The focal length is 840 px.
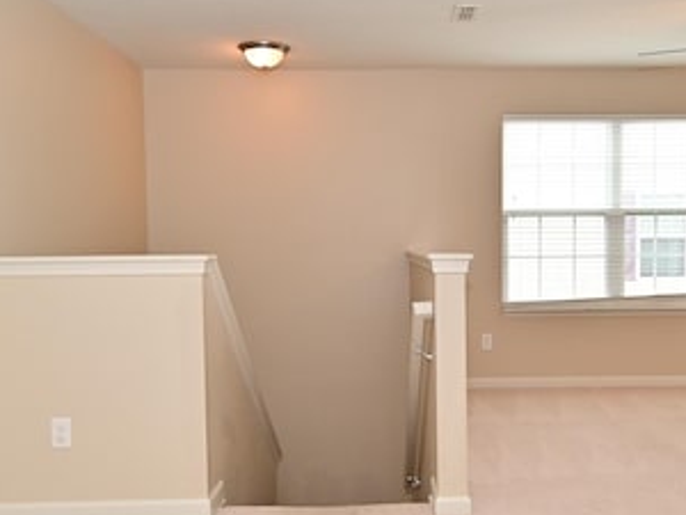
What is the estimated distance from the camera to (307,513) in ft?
11.4

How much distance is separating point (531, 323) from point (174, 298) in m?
3.63

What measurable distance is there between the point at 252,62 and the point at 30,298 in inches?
104

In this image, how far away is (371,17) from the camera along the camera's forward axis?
4.96 m

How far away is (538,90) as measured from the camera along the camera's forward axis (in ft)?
21.0

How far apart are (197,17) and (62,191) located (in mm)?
1261

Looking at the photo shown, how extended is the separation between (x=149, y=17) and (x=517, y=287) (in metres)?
3.23

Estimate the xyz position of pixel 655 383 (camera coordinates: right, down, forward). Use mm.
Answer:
(2425, 976, 6328)

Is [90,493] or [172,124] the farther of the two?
[172,124]

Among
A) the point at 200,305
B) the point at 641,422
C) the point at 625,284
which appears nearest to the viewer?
the point at 200,305

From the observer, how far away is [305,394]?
21.5ft

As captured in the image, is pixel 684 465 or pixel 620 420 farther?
pixel 620 420

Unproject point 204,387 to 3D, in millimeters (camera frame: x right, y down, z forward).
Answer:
(-561, 537, 3469)

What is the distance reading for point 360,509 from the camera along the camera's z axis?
354 cm

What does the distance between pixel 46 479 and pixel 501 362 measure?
3777 millimetres

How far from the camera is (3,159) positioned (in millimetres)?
4057

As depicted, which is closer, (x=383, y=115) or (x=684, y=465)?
(x=684, y=465)

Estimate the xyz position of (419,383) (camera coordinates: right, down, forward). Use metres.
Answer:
(0.41, 0.68, 4.45)

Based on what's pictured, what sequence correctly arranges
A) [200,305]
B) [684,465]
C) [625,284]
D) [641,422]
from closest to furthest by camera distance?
[200,305] → [684,465] → [641,422] → [625,284]

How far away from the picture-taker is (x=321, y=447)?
6.56 metres

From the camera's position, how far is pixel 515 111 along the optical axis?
21.1ft

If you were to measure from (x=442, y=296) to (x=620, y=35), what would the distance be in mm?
2776

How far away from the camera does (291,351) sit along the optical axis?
258 inches
